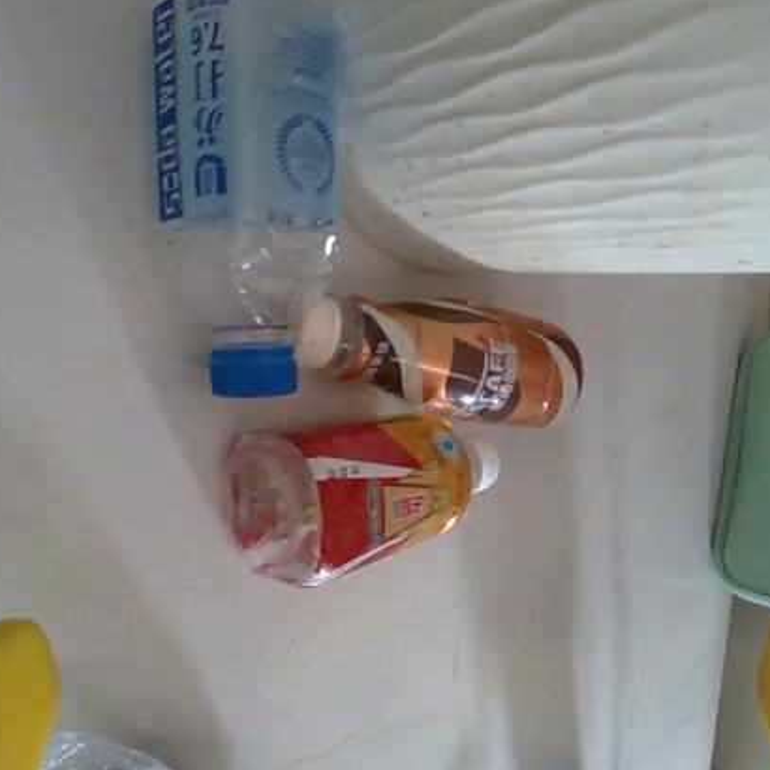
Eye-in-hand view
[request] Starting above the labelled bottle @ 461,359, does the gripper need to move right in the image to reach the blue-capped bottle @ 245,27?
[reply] no
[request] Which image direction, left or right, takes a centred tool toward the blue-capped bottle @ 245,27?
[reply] left
